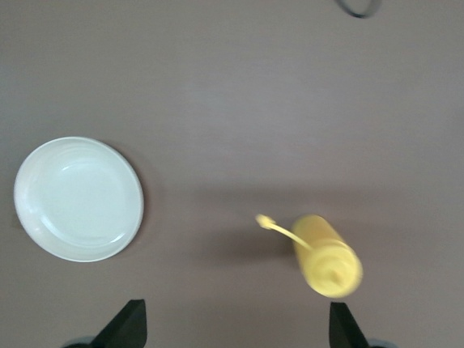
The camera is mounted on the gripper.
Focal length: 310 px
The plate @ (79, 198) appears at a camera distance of 505 millimeters.
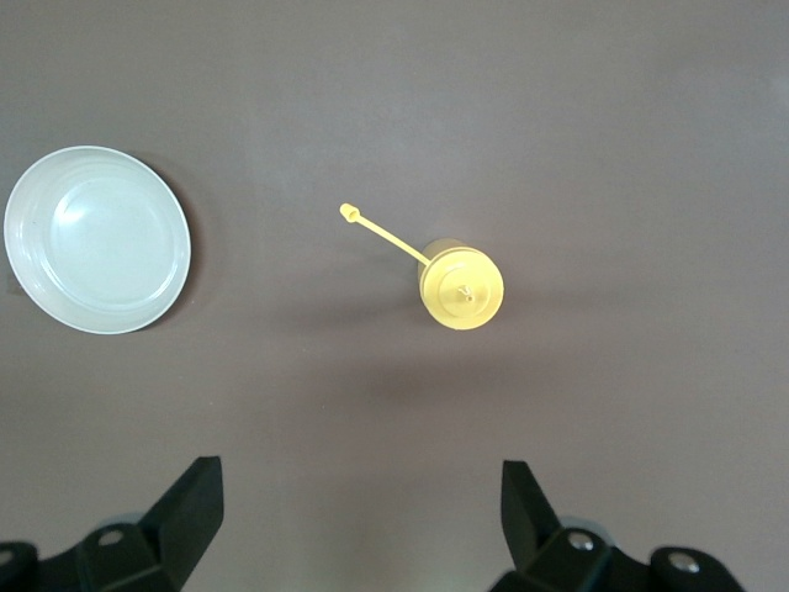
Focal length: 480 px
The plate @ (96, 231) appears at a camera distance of 519 millimeters.
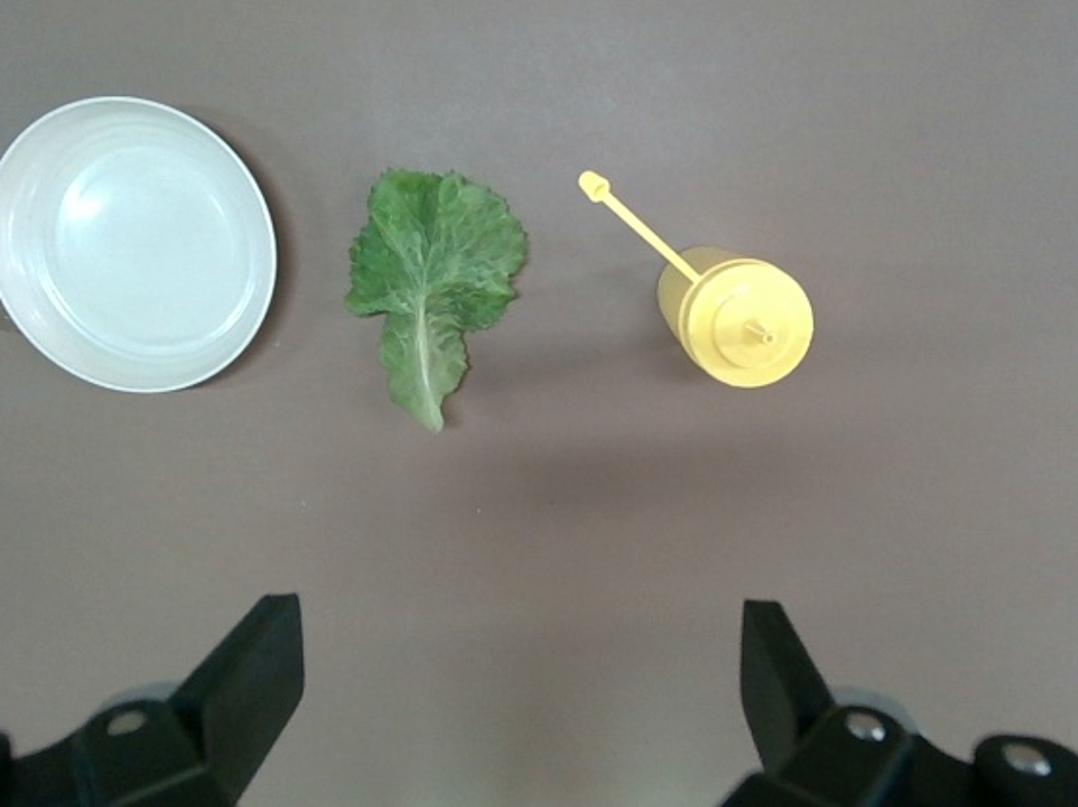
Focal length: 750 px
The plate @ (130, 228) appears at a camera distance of 518 millimeters.
